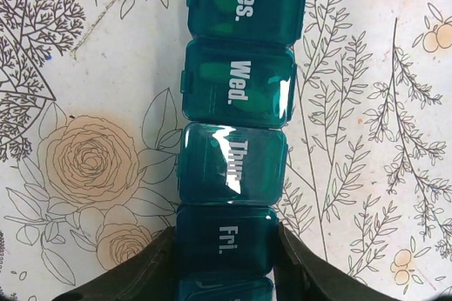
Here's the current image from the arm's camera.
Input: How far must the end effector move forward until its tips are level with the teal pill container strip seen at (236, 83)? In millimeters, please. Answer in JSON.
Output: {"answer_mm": 24}
